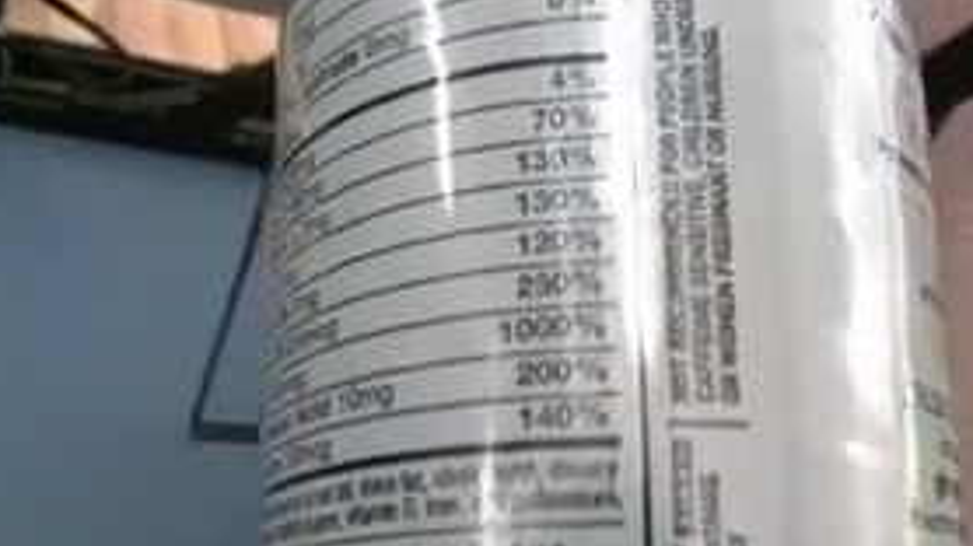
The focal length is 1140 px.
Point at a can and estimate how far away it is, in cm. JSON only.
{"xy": [610, 428], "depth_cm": 7.1}
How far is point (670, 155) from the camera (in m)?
0.075
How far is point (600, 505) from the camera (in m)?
0.071
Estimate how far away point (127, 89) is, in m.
0.773
